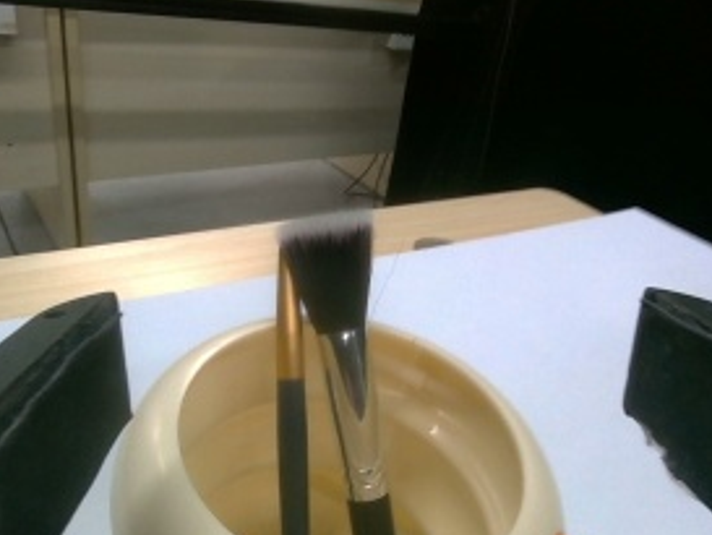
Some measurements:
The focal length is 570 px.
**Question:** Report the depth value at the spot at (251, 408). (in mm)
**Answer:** The camera is 160 mm from the spot at (251, 408).

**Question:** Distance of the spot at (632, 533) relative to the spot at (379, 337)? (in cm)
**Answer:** They're about 16.0 cm apart.

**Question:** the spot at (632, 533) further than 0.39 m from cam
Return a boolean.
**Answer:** false

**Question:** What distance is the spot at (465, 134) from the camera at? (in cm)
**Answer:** Close to 146.5 cm.

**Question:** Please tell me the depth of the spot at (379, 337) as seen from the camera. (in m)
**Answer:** Close to 0.164 m.

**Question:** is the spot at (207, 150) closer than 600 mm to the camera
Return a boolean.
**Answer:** false

